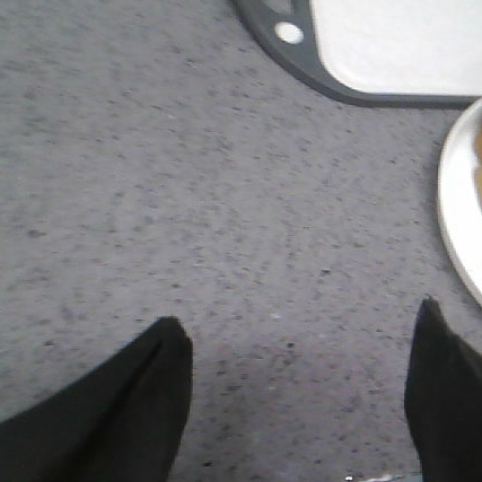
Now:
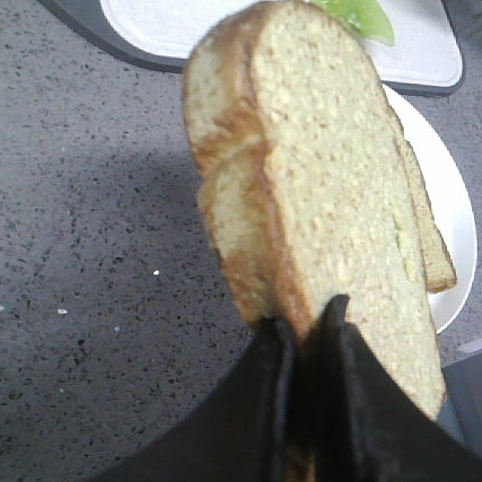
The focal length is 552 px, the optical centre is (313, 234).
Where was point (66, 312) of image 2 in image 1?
[279, 316]
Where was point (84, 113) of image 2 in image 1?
[302, 146]
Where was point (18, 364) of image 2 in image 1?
[238, 359]
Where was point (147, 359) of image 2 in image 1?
[348, 368]
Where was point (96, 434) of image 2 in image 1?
[300, 434]
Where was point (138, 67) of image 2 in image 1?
[349, 104]
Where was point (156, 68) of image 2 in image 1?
[365, 104]
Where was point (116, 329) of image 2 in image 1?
[321, 336]
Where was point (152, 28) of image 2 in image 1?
[364, 70]
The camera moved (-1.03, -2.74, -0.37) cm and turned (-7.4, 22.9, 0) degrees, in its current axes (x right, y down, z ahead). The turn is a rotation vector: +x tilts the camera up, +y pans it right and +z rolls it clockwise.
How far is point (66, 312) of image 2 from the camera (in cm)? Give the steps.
In image 1: (279, 316)
Lens distortion: small
With the camera's turn undone = (279, 316) rotated by (7.4, -22.9, 0) degrees = (40, 248)
Shift in y = 248 − 312 = -64 px
Pixels from centre = 248 − 234 = 14 px
Depth = (focal length × move down − pixels from centre × move ahead) ÷ shift = (552 × (-2.74) − 14 × (-0.37)) ÷ (-64) = (-1512.48 − (-5.18)) ÷ (-64) = -1507.3 ÷ (-64) = 23.6 cm
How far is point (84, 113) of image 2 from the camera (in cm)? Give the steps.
In image 1: (302, 146)
Lens distortion: small
With the camera's turn undone = (302, 146) rotated by (7.4, -22.9, 0) degrees = (62, 58)
Shift in y = 58 − 113 = -55 px
Pixels from centre = 58 − 234 = -176 px
Depth = (focal length × move down − pixels from centre × move ahead) ÷ shift = (552 × (-2.74) − (-176) × (-0.37)) ÷ (-55) = (-1512.48 − 65.12) ÷ (-55) = -1577.6 ÷ (-55) = 28.7 cm
